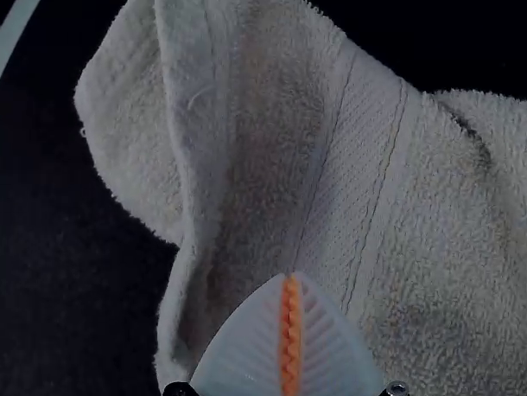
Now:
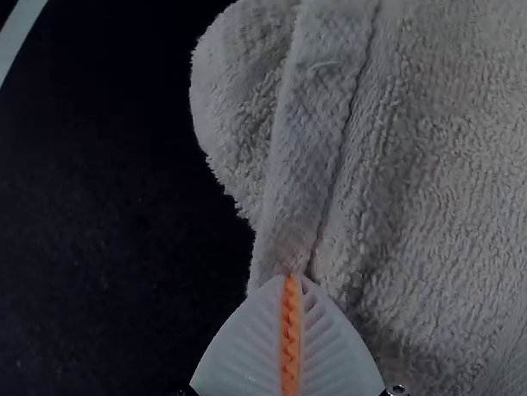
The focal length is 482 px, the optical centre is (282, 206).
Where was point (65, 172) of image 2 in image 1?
[32, 194]
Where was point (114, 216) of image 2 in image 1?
[68, 223]
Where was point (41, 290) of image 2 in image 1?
[20, 291]
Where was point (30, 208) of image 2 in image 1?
[8, 228]
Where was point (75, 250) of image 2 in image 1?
[43, 254]
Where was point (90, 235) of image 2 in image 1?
[52, 241]
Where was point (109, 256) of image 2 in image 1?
[66, 254]
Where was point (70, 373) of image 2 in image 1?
[44, 354]
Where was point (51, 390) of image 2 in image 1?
[32, 373]
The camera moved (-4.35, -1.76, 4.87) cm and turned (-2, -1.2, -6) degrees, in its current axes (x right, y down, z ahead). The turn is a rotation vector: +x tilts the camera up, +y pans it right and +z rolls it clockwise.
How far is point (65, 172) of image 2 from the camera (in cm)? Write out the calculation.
In image 1: (32, 194)
Lens distortion: too large to triangulate
Estimated depth ≈ 25.4 cm
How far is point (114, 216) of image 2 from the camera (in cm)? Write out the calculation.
In image 1: (68, 223)
Lens distortion: too large to triangulate
Estimated depth ≈ 22.0 cm
